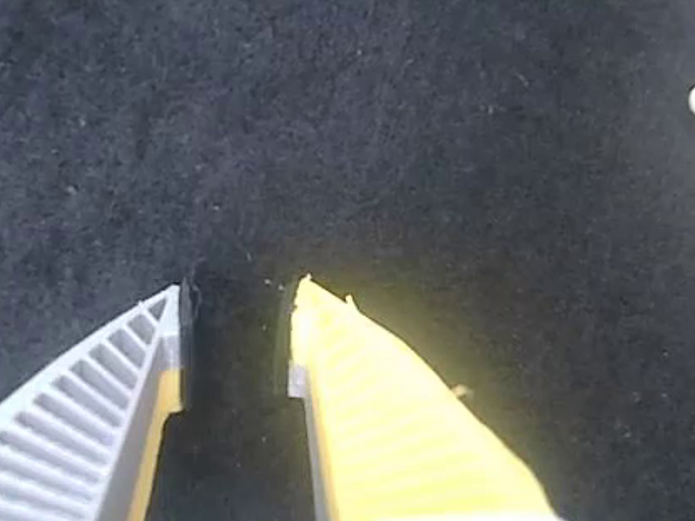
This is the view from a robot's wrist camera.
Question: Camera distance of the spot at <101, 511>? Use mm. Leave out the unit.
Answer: 80

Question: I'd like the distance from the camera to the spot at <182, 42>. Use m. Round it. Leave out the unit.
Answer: 0.12

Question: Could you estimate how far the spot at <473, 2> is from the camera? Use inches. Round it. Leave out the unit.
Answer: 5

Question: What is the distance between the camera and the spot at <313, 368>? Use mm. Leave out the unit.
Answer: 107

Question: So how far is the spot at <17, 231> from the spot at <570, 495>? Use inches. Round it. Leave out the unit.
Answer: 4

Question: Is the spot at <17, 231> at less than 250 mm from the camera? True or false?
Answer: True

